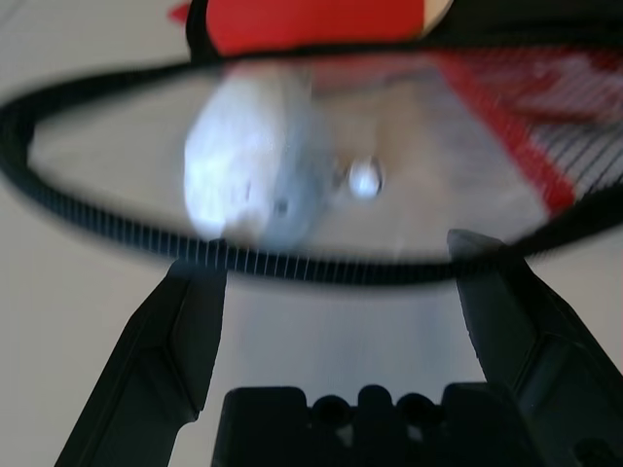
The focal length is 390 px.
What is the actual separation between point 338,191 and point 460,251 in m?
0.09

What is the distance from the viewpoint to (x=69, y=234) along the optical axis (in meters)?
0.20

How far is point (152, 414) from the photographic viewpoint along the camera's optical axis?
0.254 ft

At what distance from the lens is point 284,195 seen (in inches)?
6.09

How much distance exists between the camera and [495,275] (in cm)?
9.4

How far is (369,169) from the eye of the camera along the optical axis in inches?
7.45

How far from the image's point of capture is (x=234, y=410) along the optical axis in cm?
6.2

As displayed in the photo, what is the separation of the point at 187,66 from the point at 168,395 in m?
0.22

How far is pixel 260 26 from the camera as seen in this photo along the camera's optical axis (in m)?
0.24

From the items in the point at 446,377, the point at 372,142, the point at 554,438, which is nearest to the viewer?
the point at 554,438

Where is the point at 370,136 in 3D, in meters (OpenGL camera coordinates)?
(0.031, 0.052, -0.203)

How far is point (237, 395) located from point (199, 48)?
24.1 cm

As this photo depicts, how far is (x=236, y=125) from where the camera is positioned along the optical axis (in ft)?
0.51

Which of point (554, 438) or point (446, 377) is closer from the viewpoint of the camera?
point (554, 438)

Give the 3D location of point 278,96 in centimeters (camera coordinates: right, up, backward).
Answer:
(-1.3, 5.7, -15.8)

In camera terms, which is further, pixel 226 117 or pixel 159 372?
pixel 226 117

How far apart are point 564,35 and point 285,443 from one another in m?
0.23

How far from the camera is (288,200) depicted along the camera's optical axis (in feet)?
0.52

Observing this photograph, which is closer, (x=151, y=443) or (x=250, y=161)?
(x=151, y=443)

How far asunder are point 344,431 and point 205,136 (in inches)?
5.17

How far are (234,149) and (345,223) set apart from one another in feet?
0.21

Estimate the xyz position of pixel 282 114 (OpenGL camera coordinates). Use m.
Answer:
(-0.012, 0.049, -0.155)

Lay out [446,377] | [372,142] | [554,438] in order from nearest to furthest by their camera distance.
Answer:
[554,438], [446,377], [372,142]
